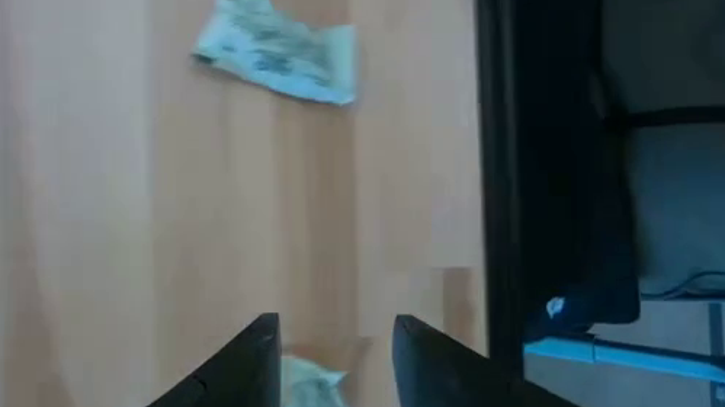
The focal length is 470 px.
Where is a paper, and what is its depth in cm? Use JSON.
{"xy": [294, 58], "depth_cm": 17.3}
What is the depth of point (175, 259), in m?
0.16
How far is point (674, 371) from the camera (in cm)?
52.0
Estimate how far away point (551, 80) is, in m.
0.40
